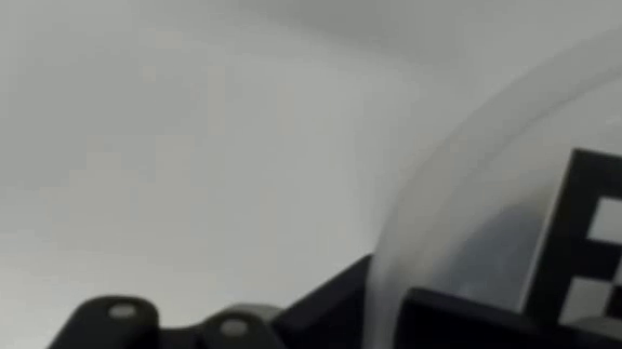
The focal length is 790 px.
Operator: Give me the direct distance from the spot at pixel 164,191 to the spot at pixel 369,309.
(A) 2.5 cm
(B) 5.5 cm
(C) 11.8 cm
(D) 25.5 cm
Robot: (C)
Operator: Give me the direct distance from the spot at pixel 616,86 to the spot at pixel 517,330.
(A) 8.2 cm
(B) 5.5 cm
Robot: (B)
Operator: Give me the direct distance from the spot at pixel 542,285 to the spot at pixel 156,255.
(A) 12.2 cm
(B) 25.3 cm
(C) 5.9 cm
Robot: (A)
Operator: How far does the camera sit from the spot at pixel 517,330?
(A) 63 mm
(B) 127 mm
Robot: (B)
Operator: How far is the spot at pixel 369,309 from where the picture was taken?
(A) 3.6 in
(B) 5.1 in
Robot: (B)
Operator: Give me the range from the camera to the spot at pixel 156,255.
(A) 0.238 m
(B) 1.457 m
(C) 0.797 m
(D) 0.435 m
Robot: (A)
